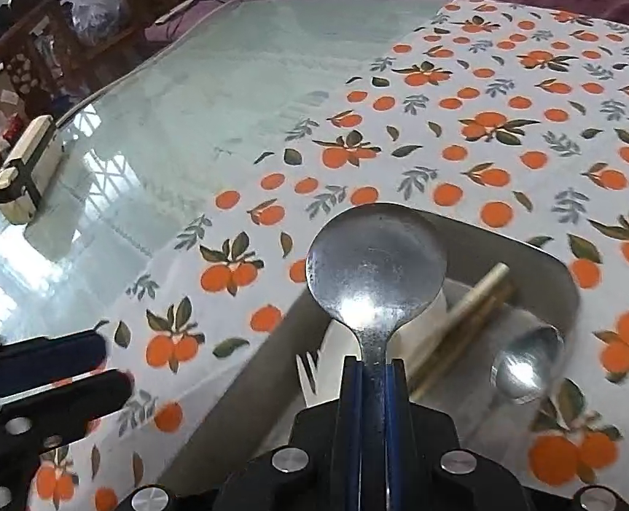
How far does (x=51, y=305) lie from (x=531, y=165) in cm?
44.4

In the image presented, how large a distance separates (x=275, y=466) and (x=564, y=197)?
0.921 ft

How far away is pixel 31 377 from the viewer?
146mm

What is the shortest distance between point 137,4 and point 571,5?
1493 mm

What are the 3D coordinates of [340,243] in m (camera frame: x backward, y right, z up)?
(-0.141, 0.008, 0.004)

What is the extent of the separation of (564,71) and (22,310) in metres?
0.61

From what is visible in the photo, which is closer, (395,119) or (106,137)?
(395,119)

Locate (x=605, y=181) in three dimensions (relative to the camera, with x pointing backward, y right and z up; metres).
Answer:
(-0.272, 0.208, 0.055)

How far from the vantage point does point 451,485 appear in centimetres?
7.2

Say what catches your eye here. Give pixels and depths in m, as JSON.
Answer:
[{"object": "tray", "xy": [550, 274], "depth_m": 0.193}, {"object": "large metal spoon", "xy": [375, 267], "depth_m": 0.133}]

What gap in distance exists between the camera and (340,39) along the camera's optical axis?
1.805 ft

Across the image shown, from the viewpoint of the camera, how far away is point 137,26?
1.52 meters

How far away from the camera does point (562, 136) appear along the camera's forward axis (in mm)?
314

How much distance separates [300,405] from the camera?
0.788 ft

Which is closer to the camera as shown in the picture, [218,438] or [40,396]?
[40,396]

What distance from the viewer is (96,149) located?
22.66 inches

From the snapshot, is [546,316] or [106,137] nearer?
[546,316]

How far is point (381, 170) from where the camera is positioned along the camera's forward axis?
34.8cm
